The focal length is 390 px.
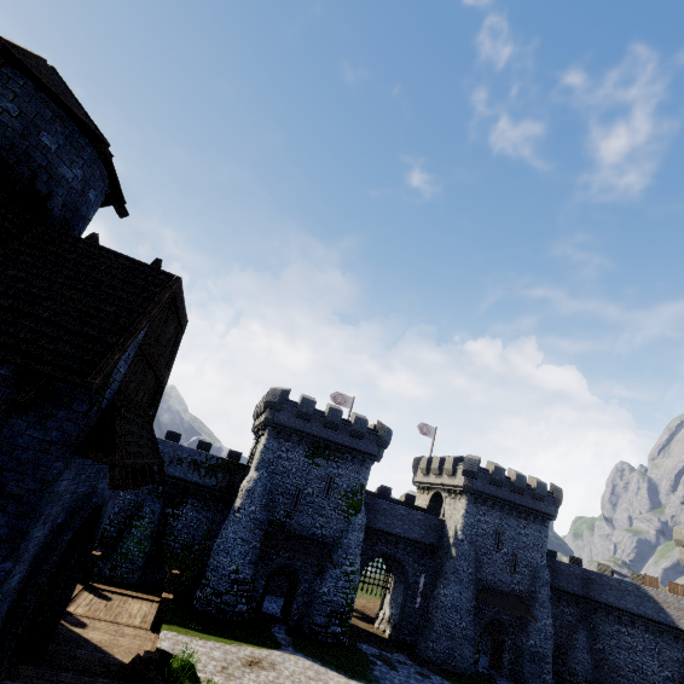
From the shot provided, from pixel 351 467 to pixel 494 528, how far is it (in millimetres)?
15510

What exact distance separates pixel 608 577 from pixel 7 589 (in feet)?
160

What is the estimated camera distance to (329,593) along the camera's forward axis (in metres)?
29.4

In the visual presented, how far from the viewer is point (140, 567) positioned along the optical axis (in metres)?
28.0

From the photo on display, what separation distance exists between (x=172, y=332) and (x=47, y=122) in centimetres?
549

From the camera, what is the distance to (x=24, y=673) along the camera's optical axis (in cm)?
808

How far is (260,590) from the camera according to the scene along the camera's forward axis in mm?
28428

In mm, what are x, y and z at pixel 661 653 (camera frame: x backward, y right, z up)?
(-33316, 28185, -27556)

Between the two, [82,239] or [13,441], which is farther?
[82,239]

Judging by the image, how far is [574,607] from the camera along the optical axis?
124 ft

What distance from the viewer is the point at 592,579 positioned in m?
38.2

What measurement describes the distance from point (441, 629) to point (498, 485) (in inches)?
524

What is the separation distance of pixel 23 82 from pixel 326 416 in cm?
2798

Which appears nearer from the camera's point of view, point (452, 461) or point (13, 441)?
point (13, 441)

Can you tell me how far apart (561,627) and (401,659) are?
61.8 ft

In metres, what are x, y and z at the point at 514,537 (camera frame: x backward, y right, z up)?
(-36.56, 16.51, -18.85)

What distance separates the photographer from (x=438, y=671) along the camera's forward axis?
2910 centimetres

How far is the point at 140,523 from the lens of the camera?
29.0 metres

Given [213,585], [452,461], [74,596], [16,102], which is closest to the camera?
[16,102]

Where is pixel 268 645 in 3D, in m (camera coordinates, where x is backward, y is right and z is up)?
(-23.88, -4.68, -19.48)

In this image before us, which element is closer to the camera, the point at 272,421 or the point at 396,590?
the point at 272,421

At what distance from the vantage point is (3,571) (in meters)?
5.49

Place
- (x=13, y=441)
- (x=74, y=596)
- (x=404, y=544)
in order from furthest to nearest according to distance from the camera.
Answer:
(x=404, y=544) → (x=74, y=596) → (x=13, y=441)
